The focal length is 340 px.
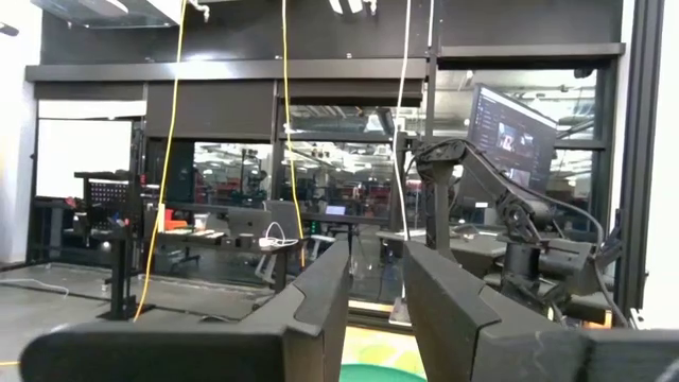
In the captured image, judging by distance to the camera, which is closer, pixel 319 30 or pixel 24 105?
pixel 319 30

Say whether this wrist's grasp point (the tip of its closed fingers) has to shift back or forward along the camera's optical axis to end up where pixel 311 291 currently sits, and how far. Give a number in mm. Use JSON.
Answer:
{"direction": "back", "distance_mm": 39}

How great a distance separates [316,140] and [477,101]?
2593 mm

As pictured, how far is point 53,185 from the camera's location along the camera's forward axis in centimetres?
357.1

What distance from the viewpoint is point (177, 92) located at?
11.136 ft

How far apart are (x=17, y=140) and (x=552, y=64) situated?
17.153ft

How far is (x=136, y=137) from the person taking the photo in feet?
11.227

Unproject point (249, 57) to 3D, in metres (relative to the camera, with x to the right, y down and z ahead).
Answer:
(-0.884, -1.303, 3.259)

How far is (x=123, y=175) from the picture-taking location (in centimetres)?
207.8

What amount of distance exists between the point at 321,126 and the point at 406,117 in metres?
0.838

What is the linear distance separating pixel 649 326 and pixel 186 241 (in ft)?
7.007

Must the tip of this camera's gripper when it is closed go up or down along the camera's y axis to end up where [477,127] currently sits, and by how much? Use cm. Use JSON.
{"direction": "up", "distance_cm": 21.5}

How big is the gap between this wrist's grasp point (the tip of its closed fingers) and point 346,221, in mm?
3329

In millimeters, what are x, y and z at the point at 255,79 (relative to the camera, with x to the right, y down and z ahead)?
(-829, -1095, 3244)

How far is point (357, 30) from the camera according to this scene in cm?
308.9

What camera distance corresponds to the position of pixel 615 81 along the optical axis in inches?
110.09

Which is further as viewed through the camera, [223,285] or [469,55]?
[223,285]

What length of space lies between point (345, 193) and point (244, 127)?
3.838 feet

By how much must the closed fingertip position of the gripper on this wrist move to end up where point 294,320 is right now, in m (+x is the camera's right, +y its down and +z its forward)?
(-0.018, 0.003, -0.050)

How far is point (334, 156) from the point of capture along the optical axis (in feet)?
11.393

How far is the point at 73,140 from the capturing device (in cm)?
354.0

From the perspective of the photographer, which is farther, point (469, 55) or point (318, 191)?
point (318, 191)

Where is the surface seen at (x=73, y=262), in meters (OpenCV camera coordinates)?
(-2.893, 0.731, 3.654)

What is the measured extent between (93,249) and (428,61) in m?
3.909

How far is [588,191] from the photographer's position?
304.3 centimetres
